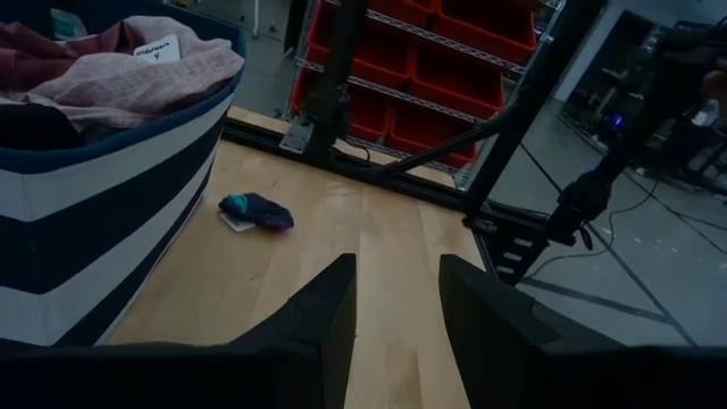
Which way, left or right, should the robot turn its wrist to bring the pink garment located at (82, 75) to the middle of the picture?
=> left
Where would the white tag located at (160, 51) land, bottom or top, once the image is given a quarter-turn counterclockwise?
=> bottom
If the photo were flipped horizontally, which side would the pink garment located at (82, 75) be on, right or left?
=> right
